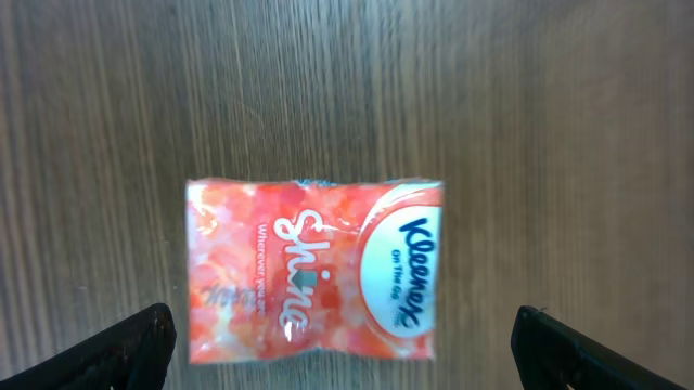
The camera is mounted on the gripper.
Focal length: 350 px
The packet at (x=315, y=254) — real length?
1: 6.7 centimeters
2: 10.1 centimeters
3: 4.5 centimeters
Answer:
1
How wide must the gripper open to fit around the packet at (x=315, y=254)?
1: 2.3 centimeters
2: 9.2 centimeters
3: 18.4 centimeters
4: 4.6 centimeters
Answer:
4
